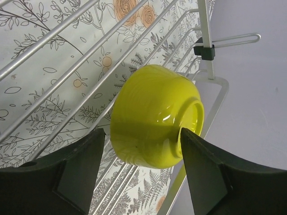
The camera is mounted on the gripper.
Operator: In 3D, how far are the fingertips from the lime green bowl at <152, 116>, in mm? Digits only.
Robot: 18
